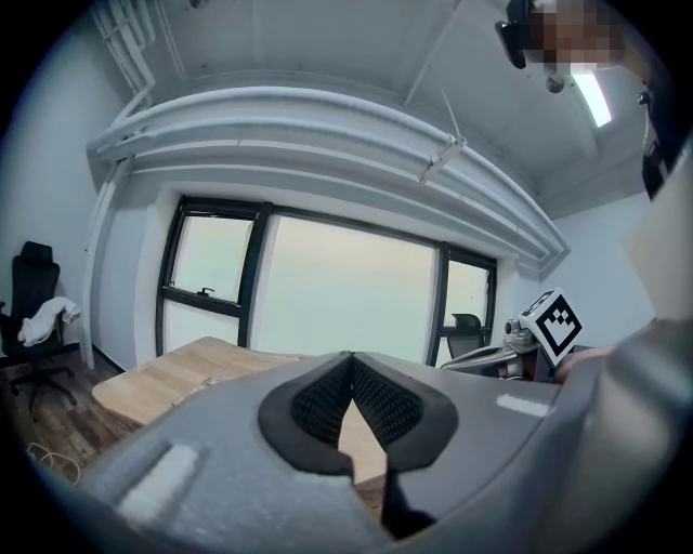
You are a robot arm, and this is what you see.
[request] I want to know how far the surface at column 226, row 185 is from the camera.
1. 0.25 m
2. 0.49 m
3. 0.95 m
4. 1.87 m
[reply] 3. 0.95 m
[request] For this image, determine the depth of the surface at column 343, row 212.
1. 0.61 m
2. 1.28 m
3. 2.71 m
[reply] 2. 1.28 m
[request] How far away from the viewer does the surface at column 373, row 214 sit?
1. 1.24 m
2. 2.04 m
3. 3.35 m
[reply] 1. 1.24 m
[request] Determine whether the surface at column 386, row 278 or the surface at column 431, row 141 is closer to the camera.
1. the surface at column 431, row 141
2. the surface at column 386, row 278
[reply] 1. the surface at column 431, row 141
[request] What's the distance from my viewpoint to the surface at column 247, row 268?
1. 0.69 m
2. 1.91 m
3. 0.41 m
4. 1.15 m
[reply] 4. 1.15 m
[request] How far into the scene is the surface at column 329, row 266, counting from the camera?
1. 3.65 m
2. 2.23 m
3. 1.37 m
4. 5.97 m
[reply] 3. 1.37 m
[request] Estimate the true distance between the surface at column 226, row 185 and the surface at column 343, row 212.
1. 2.83 m
2. 0.93 m
3. 1.62 m
4. 4.93 m
[reply] 2. 0.93 m
